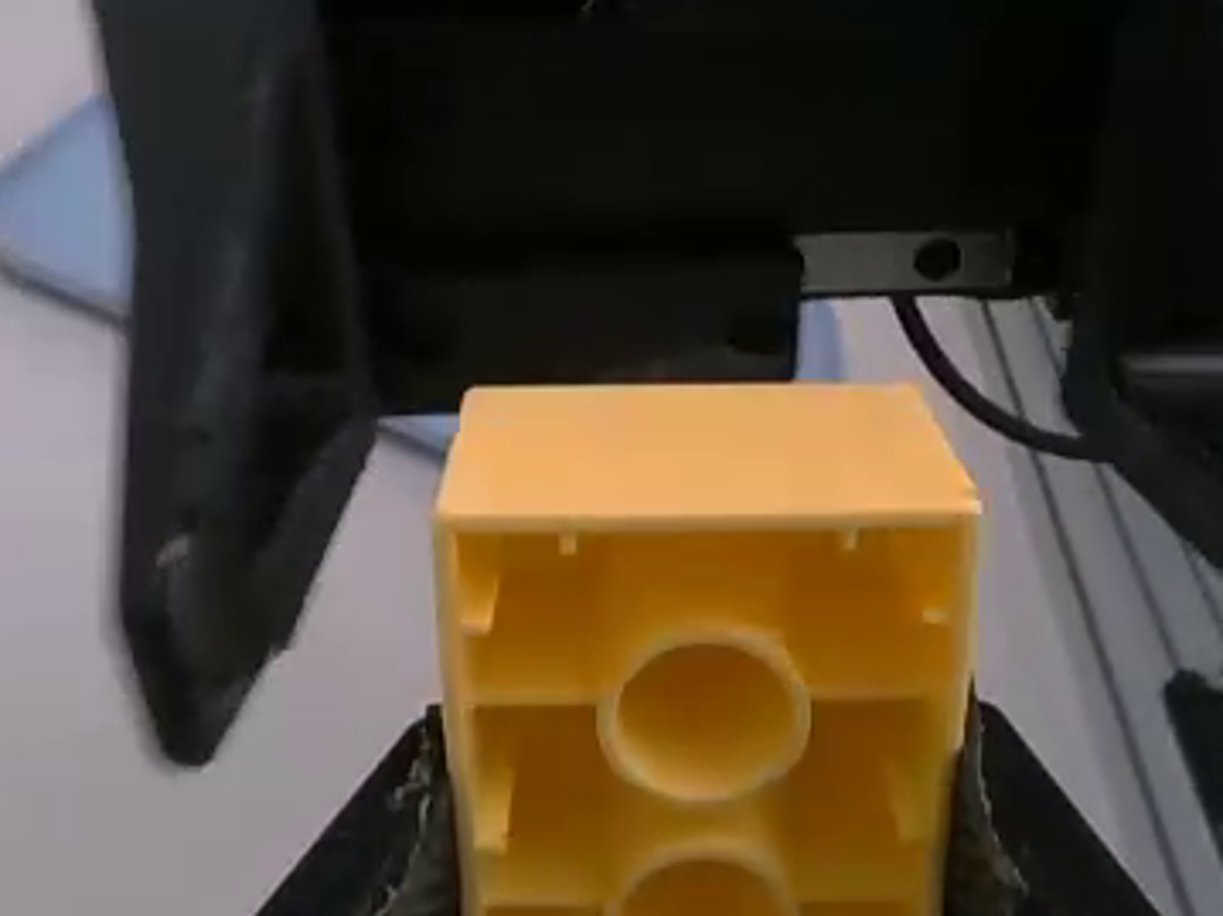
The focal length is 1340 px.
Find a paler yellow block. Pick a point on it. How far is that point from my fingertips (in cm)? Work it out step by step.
Where the fingertips would meet: pixel (659, 792), depth ≈ 9.5 cm
Paler yellow block: pixel (703, 594), depth ≈ 8.2 cm
Ahead = object depth − fingertip depth = 8.2 − 9.5 = -1.3 cm
Right of the fingertips ≈ 0.3 cm
Down from the fingertips ≈ -1.7 cm
Total distance = √(ahead² + right² + down²) = √((-1.3)² + 0.3² + (-1.7)²) = 2.2 cm
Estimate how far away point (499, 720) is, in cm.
8.6
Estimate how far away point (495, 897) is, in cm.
8.5
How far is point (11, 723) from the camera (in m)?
0.348
